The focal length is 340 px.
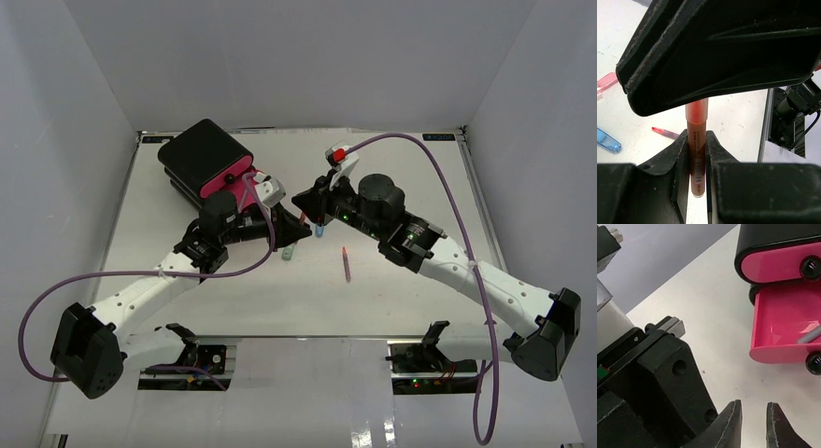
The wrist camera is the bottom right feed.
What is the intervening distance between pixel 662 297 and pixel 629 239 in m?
0.128

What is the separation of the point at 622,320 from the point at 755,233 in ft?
0.987

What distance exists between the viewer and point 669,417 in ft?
0.552

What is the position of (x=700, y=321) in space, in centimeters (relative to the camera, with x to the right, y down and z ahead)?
(-1.3, -2.5, 64.0)

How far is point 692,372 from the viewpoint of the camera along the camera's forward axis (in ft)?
0.526

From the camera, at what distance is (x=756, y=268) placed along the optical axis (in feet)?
1.426

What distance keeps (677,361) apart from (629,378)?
2.2cm

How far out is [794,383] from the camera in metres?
0.486

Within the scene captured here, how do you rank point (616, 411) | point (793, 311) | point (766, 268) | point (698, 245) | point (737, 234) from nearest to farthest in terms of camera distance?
point (616, 411) < point (766, 268) < point (793, 311) < point (737, 234) < point (698, 245)

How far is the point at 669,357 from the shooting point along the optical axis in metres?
0.151

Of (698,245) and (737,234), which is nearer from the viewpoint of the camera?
(737,234)

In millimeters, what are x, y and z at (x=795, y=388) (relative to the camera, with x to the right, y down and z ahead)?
(127, 76, 481)

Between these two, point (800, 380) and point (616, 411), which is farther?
point (800, 380)

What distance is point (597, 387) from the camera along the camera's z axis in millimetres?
144

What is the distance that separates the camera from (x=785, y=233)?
0.403 m

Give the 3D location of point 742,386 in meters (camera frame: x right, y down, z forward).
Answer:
(0.052, 0.078, 0.522)

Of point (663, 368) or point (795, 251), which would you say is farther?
point (795, 251)

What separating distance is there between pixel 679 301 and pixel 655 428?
0.536 meters

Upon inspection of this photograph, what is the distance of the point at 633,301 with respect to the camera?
2.633 ft

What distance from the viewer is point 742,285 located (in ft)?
2.135

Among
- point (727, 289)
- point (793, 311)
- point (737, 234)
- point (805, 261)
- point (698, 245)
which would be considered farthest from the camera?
point (698, 245)

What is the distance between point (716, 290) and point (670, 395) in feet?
1.744

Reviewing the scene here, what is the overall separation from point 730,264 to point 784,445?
0.636 m
